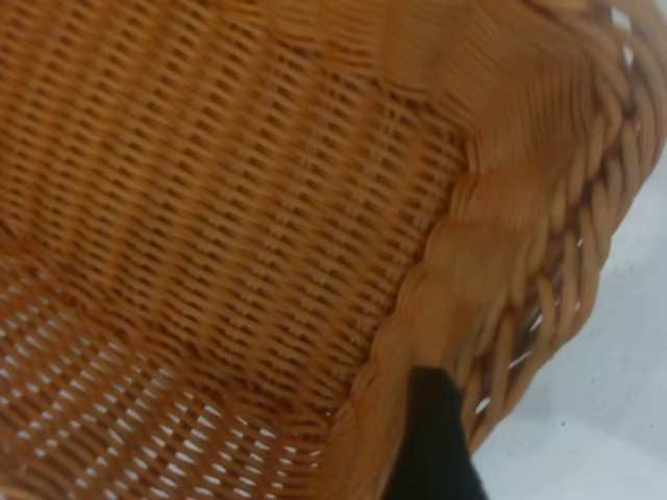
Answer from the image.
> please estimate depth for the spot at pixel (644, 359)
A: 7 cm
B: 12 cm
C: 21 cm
C: 21 cm
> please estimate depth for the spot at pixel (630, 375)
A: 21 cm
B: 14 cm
A: 21 cm
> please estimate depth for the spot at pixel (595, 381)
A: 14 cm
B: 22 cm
B: 22 cm
